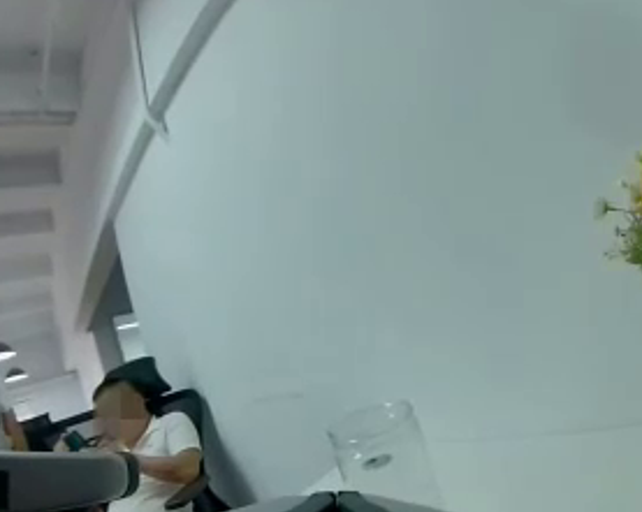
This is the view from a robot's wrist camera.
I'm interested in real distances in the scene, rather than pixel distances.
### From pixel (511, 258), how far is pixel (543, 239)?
0.059 m.

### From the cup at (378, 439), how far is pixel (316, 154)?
0.691 m.

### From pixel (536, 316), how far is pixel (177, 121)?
1.381 m.

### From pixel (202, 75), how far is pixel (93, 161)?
1.431 m.

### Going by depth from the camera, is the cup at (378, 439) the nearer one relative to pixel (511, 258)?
Yes.

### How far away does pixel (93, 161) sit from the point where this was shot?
2.109 m.

